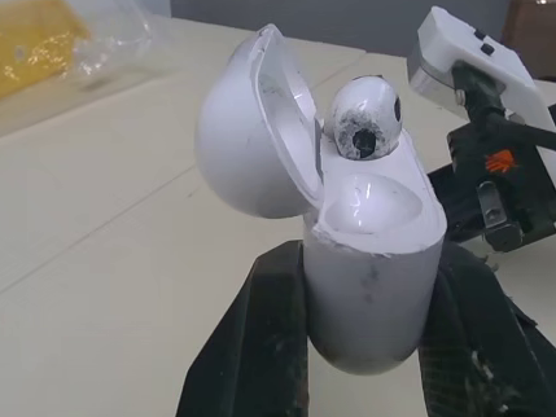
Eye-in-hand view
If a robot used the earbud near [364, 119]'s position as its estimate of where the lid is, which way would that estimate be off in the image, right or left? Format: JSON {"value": "right"}
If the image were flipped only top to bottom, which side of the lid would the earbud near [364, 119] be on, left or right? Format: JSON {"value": "right"}
